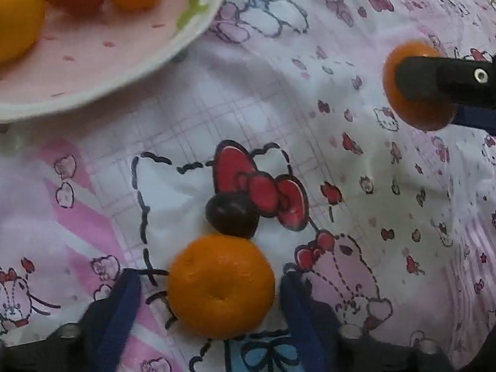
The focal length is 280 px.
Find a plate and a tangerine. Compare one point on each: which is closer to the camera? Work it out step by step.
Plate: pixel (78, 63), depth ~ 14.4 cm
Tangerine: pixel (221, 278), depth ~ 10.3 cm
Depths: 10.3 < 14.4
Answer: tangerine
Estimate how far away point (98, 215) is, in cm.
12.9
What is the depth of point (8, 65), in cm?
13.5
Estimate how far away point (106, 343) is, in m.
0.077
